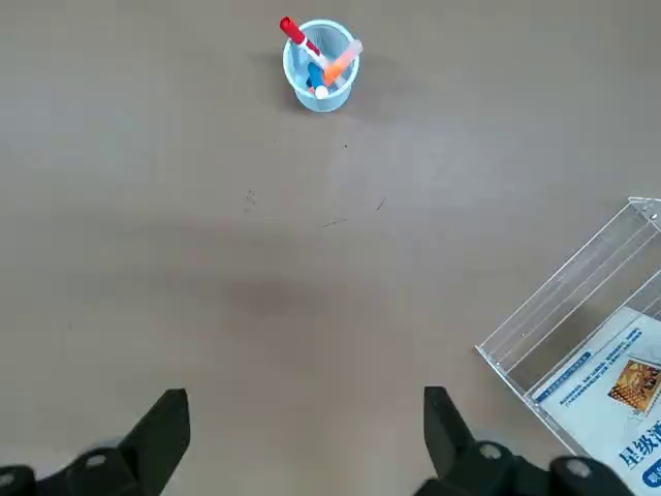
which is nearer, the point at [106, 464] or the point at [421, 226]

the point at [106, 464]

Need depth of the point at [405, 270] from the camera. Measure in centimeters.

60.1 centimeters

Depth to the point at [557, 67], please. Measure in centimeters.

55.4 centimeters

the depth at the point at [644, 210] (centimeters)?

57.6 centimeters

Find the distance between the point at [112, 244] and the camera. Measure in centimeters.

61.0 centimeters

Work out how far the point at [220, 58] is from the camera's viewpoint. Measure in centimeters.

56.7 centimeters

